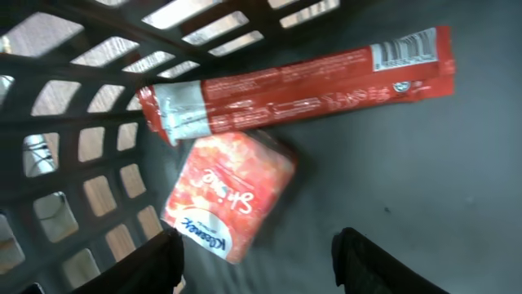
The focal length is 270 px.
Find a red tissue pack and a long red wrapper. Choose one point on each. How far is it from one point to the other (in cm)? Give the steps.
Red tissue pack: at (232, 192), depth ≈ 14.3 cm
Long red wrapper: at (302, 77), depth ≈ 12.7 cm
Gap across the image ≈ 6.7 cm
Depth gap = 14.3 − 12.7 = 1.6 cm
Straight-line distance = √(gap across the image² + depth gap²) = √(6.7² + 1.6²) = 6.9 cm
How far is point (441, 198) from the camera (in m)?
0.143
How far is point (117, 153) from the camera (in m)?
0.150
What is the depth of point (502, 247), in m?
0.142
